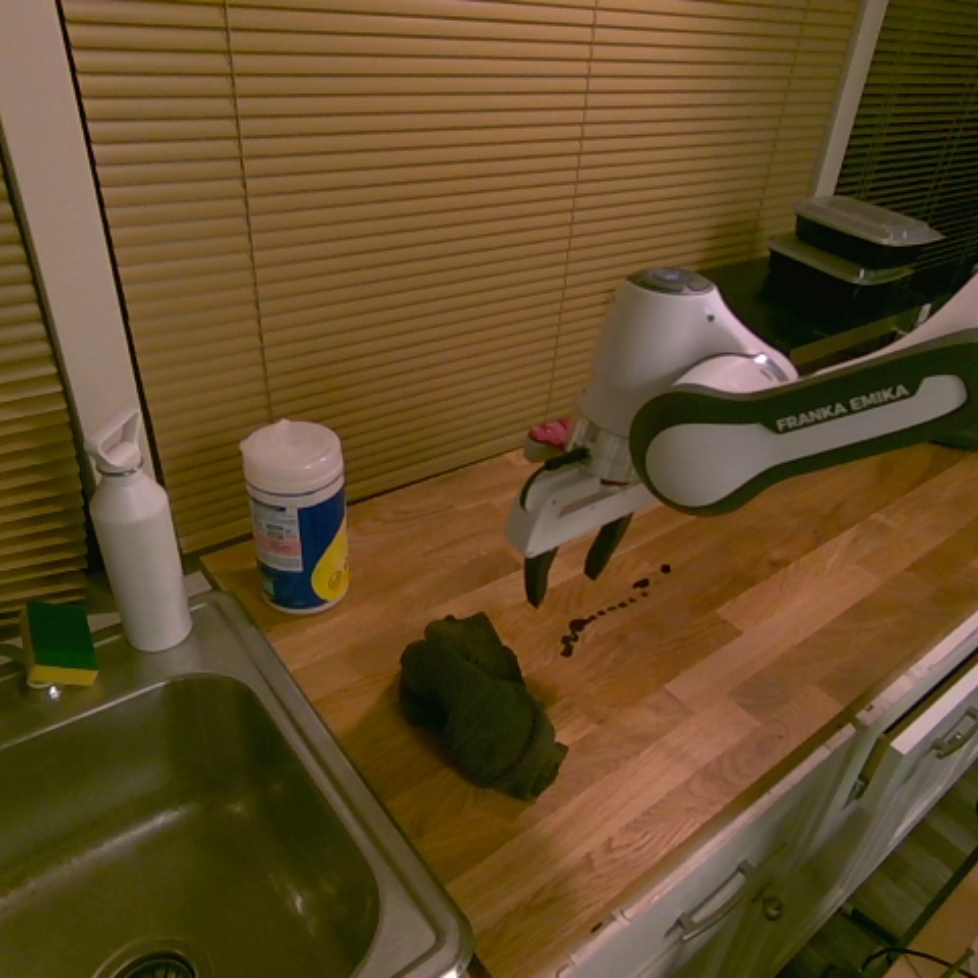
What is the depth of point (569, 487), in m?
0.703
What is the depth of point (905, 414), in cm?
50.9
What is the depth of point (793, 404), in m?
0.533
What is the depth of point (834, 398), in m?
0.521
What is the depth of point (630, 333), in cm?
64.5
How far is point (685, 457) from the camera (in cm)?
56.8
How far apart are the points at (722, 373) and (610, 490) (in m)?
0.188
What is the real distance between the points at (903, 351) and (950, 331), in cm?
2.8
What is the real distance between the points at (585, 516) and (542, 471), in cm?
8.6
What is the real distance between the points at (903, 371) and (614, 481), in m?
0.286
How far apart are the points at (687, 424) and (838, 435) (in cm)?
9.8
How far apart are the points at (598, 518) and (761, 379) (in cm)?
22.2
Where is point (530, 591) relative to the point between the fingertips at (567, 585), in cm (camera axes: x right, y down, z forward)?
-3.9, 0.3, -3.1
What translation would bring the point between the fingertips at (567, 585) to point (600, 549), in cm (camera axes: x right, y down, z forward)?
3.5, -3.8, 0.6
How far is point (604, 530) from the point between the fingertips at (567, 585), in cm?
7.0
